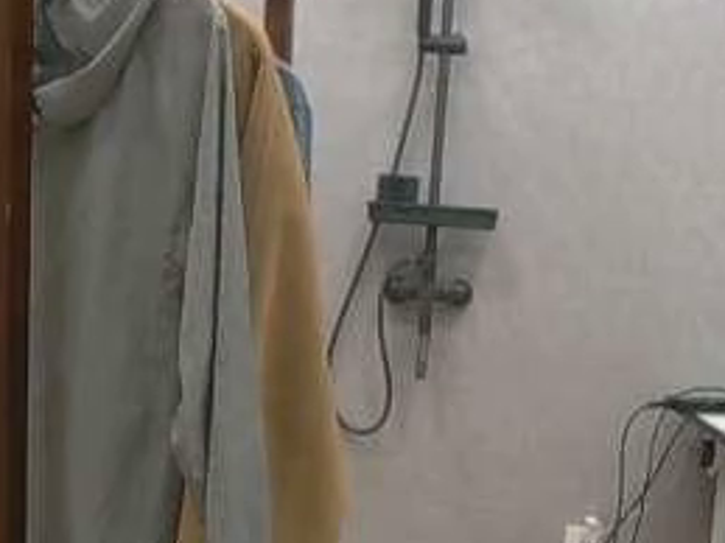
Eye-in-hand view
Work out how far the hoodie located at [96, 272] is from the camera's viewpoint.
About 103.9 centimetres
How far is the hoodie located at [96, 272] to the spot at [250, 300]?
About 14.8 centimetres
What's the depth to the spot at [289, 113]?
About 110.0 centimetres
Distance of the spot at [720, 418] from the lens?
About 207.7 centimetres
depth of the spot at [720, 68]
About 240.9 centimetres
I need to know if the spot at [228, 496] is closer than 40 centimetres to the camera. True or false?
False
